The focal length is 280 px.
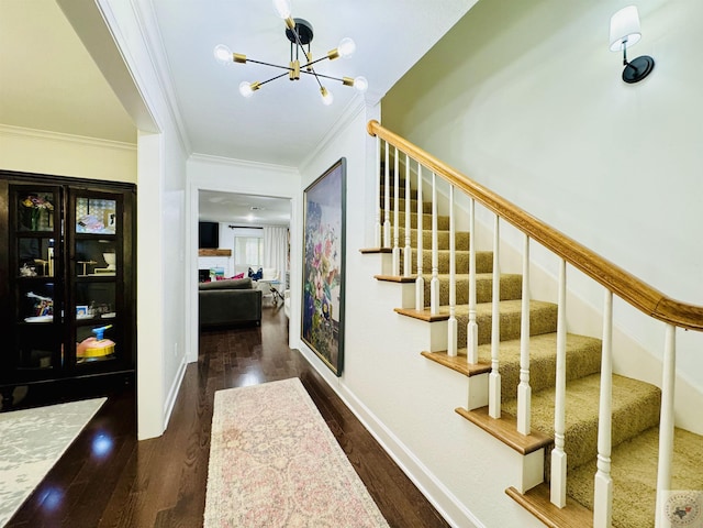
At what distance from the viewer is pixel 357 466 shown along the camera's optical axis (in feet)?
5.51

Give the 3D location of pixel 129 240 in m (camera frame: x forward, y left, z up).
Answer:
(2.61, 2.06, 0.22)

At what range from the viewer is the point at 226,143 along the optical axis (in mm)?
2969

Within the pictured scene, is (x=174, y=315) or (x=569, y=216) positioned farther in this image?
(x=174, y=315)

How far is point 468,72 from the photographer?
8.41 ft

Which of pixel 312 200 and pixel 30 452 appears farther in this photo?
pixel 312 200

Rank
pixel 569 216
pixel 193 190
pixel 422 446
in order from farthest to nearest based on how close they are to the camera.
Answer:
pixel 193 190 → pixel 569 216 → pixel 422 446

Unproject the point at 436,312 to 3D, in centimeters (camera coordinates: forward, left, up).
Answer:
(150, -45, -26)

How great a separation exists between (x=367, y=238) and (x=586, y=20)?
1943 millimetres

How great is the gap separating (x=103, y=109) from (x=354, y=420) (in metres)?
3.09

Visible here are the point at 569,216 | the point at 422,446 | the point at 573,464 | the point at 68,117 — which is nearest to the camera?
the point at 573,464

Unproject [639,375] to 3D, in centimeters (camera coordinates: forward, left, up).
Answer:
(160, -165, -64)

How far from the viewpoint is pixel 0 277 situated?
2.29 metres

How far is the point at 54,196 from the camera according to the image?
240 cm

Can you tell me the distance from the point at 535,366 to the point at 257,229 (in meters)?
9.66

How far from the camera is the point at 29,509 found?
54.1 inches

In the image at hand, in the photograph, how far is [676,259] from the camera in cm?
143

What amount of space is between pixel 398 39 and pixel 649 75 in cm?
137

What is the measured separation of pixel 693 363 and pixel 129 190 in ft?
13.5

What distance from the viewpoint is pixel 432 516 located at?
137 centimetres

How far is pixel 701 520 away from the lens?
32.7 inches

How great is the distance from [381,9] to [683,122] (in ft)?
5.31

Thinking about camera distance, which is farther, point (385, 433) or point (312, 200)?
point (312, 200)
